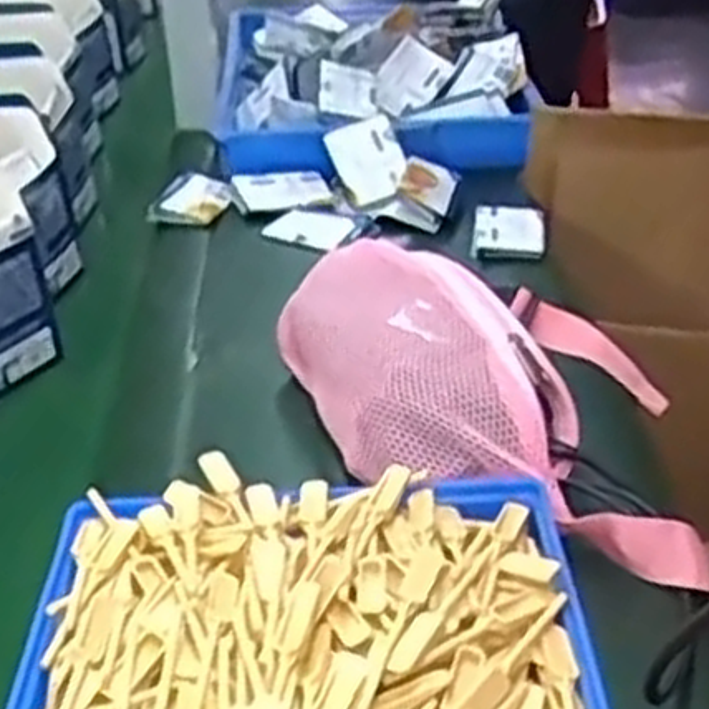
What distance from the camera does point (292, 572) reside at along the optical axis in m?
0.531

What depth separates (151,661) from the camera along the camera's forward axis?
50.5 cm

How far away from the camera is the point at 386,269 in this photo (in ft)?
2.466

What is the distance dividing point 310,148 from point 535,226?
0.212 metres

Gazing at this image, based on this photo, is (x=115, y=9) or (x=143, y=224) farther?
(x=115, y=9)

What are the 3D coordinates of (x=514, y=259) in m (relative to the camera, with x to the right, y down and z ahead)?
(0.118, -0.069, 0.901)

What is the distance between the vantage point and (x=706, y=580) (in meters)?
0.578

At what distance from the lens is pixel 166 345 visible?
0.835m

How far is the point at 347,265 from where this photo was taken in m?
0.758

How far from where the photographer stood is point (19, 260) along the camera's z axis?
78.6cm

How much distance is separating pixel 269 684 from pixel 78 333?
438 mm

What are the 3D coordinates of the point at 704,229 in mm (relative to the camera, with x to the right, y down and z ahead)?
(291, -103, 1014)

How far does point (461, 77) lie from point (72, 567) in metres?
0.665

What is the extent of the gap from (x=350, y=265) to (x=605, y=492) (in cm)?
22.6

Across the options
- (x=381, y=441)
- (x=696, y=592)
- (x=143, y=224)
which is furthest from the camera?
(x=143, y=224)

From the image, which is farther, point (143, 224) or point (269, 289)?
point (143, 224)

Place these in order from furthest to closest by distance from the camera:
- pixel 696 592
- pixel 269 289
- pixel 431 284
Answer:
pixel 269 289 → pixel 431 284 → pixel 696 592

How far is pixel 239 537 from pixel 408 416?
11.7 cm

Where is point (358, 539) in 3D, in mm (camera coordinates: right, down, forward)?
(2, 85, 562)

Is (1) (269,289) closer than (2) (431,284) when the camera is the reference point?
No

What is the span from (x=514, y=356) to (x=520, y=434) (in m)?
0.060

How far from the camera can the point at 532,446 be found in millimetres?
622

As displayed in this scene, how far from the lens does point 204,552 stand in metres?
0.555
